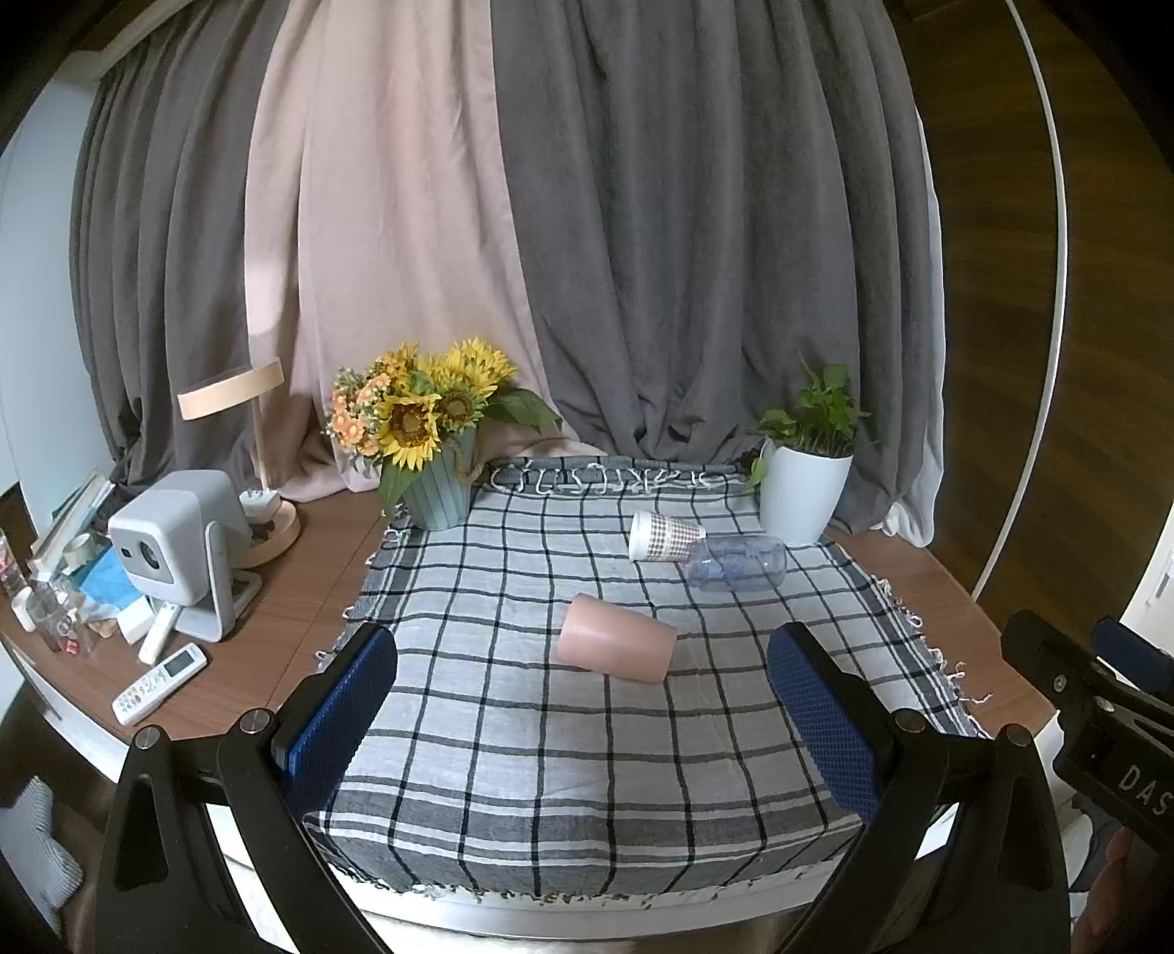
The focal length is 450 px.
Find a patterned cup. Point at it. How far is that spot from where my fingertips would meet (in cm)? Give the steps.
Where the fingertips would meet: pixel (580, 615), depth ≈ 13.1 cm
Patterned cup: pixel (654, 538), depth ≈ 56.4 cm
Ahead = object depth - fingertip depth = 56.4 - 13.1 = 43.3 cm
Right of the fingertips ≈ 9.2 cm
Down from the fingertips ≈ 1.6 cm
Straight-line distance = √(ahead² + right² + down²) = √(43.3² + 9.2² + 1.6²) = 44.3 cm
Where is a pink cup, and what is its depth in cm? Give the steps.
Position in the image: (601, 637)
Opposite edges: (562, 624), (669, 660)
Size in the image = √((669 - 562)² + (660 - 624)²) = 113 px
Actual size ≈ 10.4 cm
Distance from the camera = focal length × actual size / size in the image = 450 × 10.4 / 113 = 41.4 cm
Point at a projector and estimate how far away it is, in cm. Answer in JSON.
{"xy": [202, 514], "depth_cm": 38.3}
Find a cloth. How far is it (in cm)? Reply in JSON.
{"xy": [503, 766], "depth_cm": 32.9}
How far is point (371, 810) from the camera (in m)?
0.273
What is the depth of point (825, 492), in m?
0.575
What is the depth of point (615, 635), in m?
0.403
